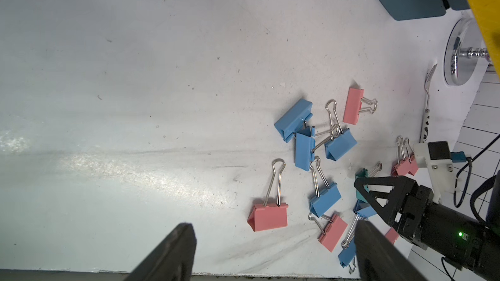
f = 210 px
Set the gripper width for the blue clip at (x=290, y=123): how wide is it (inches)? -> ~1.1 in.
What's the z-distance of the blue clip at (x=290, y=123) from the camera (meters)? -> ~0.257 m.
